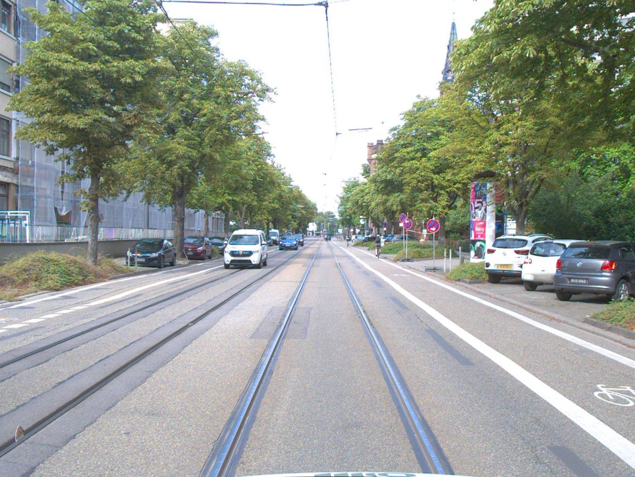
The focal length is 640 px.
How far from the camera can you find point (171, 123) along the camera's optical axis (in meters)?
34.2

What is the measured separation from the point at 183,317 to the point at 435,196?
3569 centimetres

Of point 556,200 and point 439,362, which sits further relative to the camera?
point 556,200

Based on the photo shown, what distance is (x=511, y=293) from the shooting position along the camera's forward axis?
18.1 metres

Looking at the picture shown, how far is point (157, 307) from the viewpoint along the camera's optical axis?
532 inches

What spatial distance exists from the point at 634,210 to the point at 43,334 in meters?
24.2

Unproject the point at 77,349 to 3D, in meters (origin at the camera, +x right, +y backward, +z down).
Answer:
(-3.21, -8.63, 1.41)

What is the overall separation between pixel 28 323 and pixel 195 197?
34828mm

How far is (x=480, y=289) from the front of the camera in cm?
1944

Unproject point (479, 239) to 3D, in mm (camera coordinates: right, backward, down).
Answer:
(7433, -29242, 55)

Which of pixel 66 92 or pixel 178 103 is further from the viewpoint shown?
pixel 178 103

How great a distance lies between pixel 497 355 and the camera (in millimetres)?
8386

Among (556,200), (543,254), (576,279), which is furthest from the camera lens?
(556,200)

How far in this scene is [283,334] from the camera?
9848 millimetres

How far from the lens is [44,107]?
892 inches

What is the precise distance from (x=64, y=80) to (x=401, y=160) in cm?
2675

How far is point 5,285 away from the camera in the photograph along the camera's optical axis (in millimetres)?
17713

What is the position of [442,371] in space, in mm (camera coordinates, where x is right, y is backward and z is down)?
(1416, -7237, 1439)

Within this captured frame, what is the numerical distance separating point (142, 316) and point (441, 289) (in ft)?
33.5

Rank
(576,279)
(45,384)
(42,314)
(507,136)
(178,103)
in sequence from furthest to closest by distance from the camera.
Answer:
(178,103), (507,136), (576,279), (42,314), (45,384)

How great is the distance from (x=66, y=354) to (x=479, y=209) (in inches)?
934

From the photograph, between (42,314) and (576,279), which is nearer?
(42,314)

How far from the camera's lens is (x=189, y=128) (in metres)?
38.7
